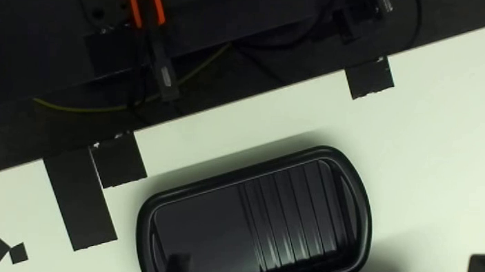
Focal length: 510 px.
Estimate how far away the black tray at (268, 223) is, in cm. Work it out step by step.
True size ~ 26.3 cm
Edges: (140, 267), (367, 201)
Size in the image = sqrt((367 - 140)**2 + (267 - 201)**2) = 236 px
Depth = focal length * true size / size in the image = 510 * 26.3 / 236 = 56.8 cm
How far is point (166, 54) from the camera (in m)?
0.493
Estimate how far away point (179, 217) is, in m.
0.566
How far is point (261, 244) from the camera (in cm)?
58.3
